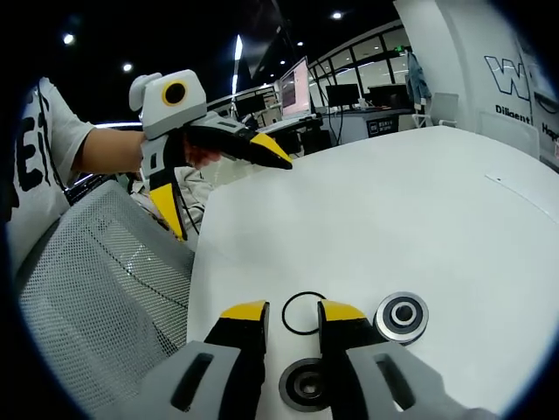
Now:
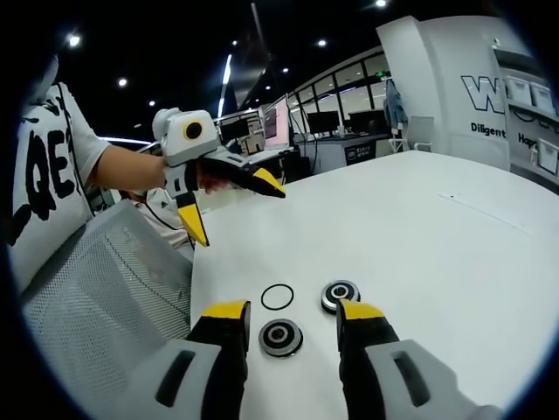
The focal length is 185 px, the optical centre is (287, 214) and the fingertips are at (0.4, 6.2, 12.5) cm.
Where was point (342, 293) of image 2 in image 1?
[409, 315]
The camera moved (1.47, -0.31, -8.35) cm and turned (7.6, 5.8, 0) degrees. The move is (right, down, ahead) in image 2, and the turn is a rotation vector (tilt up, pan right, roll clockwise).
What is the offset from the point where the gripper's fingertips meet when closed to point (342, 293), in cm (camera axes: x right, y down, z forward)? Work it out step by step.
In image 1: (409, 315)
Lens distortion: too large to triangulate
Estimated depth ≈ 17.9 cm
Right of the camera ≈ 5.9 cm
Down from the camera ≈ 8.4 cm
Offset = (right, down, depth) - fingertips = (5.9, 8.4, 17.9) - (0.4, 6.2, 12.5) = (5.5, 2.2, 5.4) cm
Is that point where the fingertips would close? no
